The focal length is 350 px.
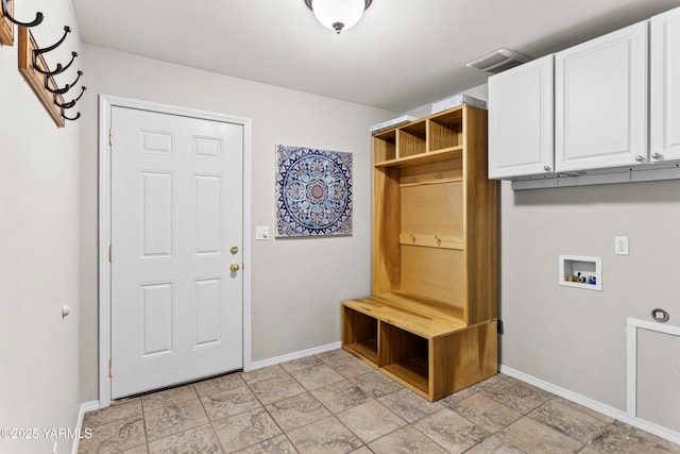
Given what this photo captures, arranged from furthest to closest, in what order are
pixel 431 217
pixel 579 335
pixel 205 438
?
1. pixel 431 217
2. pixel 579 335
3. pixel 205 438

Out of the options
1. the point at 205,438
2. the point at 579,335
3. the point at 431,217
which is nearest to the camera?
the point at 205,438

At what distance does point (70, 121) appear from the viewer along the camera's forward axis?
1924 mm

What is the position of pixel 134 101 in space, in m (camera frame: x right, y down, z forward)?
(-1.42, -0.87, 2.45)

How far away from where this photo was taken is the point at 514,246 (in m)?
2.79

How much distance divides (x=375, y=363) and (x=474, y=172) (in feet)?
5.82

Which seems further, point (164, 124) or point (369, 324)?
point (369, 324)

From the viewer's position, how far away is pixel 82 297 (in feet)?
7.62

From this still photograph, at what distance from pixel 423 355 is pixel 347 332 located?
74 centimetres

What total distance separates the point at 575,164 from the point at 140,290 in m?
2.97

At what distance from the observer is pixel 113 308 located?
2418mm

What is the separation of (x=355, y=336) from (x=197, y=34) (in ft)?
9.34

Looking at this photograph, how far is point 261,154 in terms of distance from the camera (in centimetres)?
299

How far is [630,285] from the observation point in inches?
85.4

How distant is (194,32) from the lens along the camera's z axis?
217cm

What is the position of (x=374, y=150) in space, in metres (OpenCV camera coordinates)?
(0.35, -0.77, 3.58)

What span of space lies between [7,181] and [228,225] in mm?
1955

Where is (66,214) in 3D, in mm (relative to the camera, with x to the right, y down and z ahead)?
(-1401, -65, 1812)

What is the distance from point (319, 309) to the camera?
10.9 ft

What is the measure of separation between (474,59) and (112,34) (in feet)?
7.86

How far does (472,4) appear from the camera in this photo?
189cm

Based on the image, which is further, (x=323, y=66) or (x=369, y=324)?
(x=369, y=324)

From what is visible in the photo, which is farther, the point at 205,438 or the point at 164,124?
the point at 164,124
